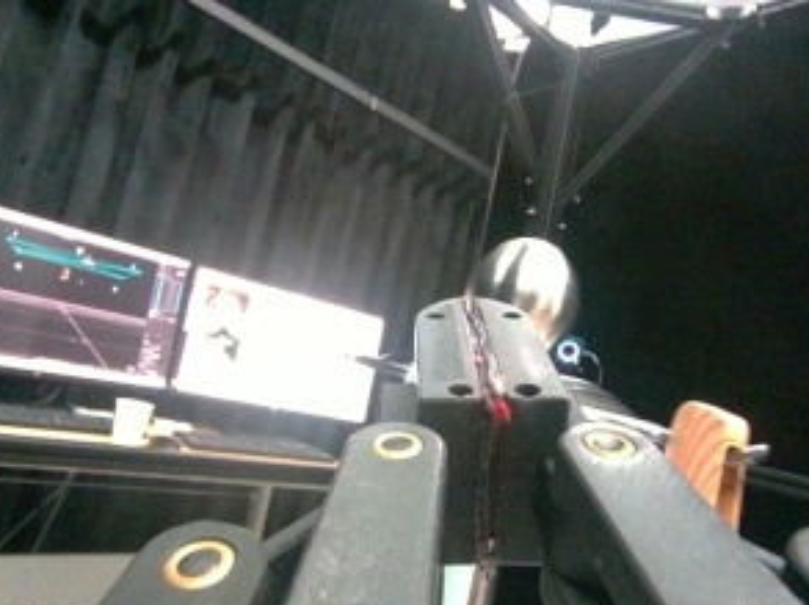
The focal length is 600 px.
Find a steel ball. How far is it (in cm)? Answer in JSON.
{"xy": [531, 285], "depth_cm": 16.5}
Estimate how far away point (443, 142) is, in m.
2.63
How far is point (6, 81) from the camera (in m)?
1.67
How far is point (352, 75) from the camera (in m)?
2.34
